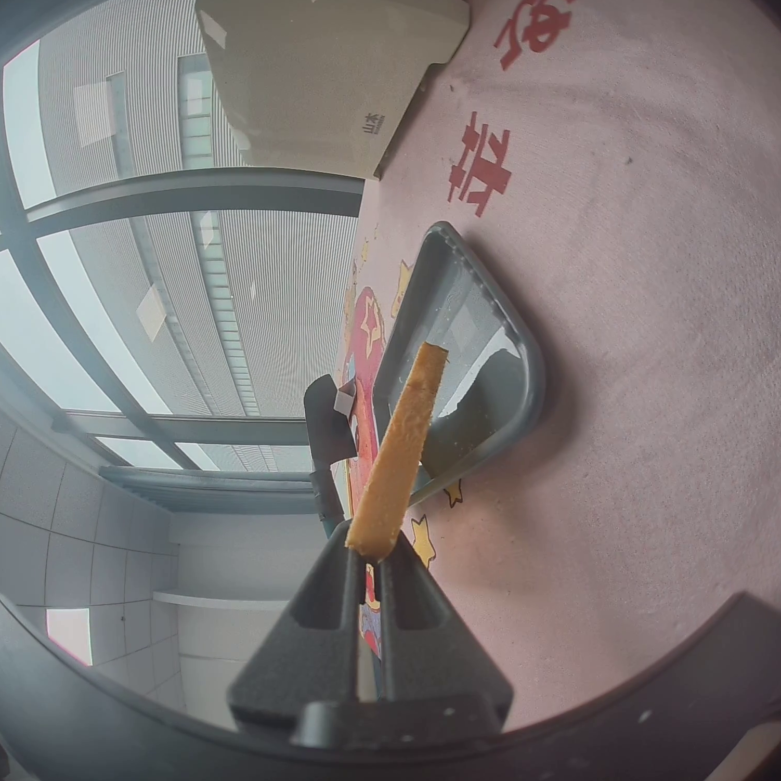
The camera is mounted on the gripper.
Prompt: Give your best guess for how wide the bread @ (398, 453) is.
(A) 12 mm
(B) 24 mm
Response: A

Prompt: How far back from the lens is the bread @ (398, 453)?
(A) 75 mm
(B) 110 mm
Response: A

